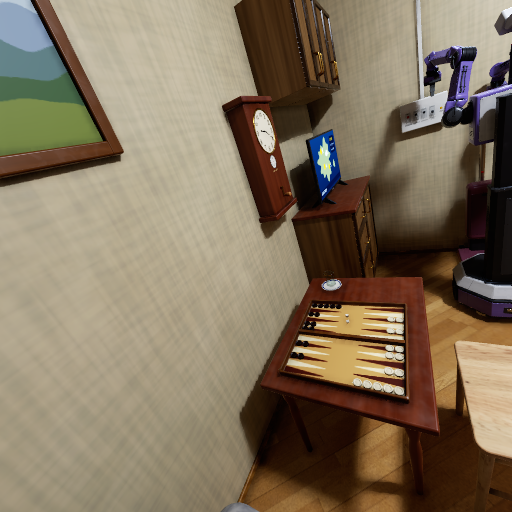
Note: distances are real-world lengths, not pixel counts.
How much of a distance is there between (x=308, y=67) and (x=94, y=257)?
1470mm

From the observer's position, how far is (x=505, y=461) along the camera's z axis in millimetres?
701

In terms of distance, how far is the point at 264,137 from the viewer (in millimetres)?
1310

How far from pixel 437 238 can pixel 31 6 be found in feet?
9.408

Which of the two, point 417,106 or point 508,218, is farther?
point 417,106

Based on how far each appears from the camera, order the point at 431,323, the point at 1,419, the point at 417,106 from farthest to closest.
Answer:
the point at 417,106
the point at 431,323
the point at 1,419

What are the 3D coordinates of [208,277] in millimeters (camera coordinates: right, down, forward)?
(-203, 92, 1045)

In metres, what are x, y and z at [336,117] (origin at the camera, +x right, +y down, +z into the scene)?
(0.725, -1.247, 2.202)

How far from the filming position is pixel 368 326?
1090 millimetres

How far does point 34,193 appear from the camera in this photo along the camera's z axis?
22.69 inches

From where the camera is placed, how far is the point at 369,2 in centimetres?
176.8

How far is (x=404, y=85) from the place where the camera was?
1898 millimetres

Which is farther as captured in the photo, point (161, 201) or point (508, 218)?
point (508, 218)

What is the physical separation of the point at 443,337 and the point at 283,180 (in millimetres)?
1410

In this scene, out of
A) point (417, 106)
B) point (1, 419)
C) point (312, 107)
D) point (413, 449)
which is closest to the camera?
point (1, 419)

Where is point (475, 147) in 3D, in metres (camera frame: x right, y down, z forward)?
(1.694, -0.838, 1.888)

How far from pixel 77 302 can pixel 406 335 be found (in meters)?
1.125

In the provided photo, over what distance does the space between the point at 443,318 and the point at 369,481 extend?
1.142 metres

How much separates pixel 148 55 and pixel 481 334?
7.224 ft

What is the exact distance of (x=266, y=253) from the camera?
1471mm

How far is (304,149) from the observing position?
2136 mm

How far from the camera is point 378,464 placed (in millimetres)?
1096

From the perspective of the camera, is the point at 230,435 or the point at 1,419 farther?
the point at 230,435
